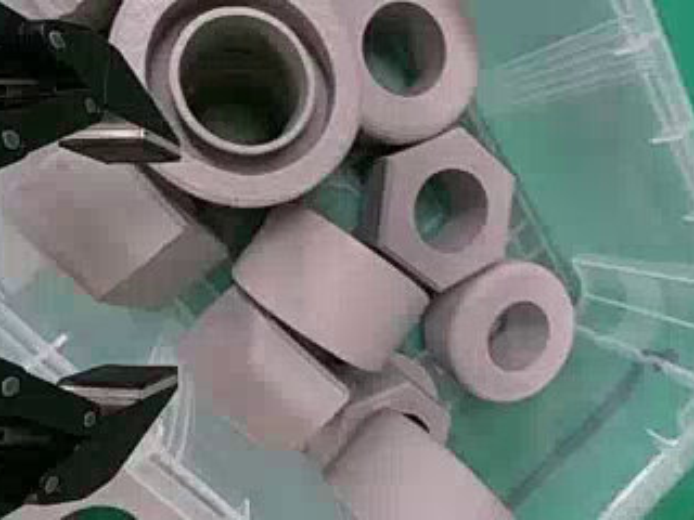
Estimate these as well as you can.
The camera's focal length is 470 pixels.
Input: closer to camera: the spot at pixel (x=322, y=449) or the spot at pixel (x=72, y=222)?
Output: the spot at pixel (x=72, y=222)
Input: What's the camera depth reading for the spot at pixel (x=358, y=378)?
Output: 29.6 centimeters
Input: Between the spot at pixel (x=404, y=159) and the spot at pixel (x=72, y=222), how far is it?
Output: 16.5 centimeters
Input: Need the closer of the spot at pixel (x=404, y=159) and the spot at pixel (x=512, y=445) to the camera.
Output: the spot at pixel (x=404, y=159)
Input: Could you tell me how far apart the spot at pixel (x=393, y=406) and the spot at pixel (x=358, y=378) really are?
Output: 2.8 centimeters
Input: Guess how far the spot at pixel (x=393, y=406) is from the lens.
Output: 28.6 centimeters
